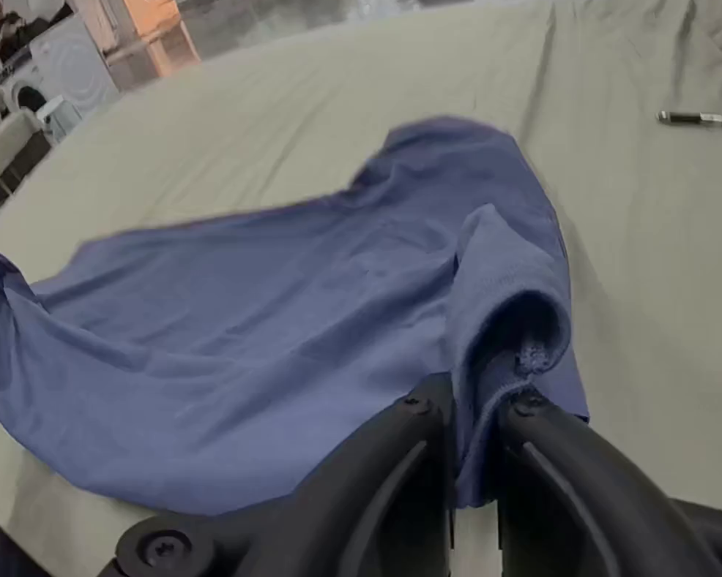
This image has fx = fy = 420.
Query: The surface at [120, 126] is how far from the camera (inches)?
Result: 36.7
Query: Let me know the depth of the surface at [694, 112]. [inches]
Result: 13.5
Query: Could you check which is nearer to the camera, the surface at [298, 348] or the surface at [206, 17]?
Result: surface at [298, 348]
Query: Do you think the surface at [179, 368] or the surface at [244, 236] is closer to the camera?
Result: surface at [179, 368]
